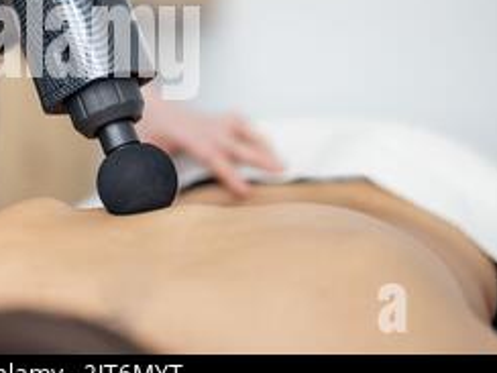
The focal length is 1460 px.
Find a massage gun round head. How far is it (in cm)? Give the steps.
Location: (137, 180)
Edge pixels: (96, 184), (176, 176)
Apparent span = √((176 − 96)² + (184 − 176)²) = 80 px
Real span ≈ 4.7 cm
Distance = focal length × real span ÷ apparent span = 1460 × 4.7 ÷ 80 = 85.8 cm
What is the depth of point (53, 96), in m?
0.875
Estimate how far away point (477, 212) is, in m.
1.149
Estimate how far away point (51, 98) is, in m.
0.877
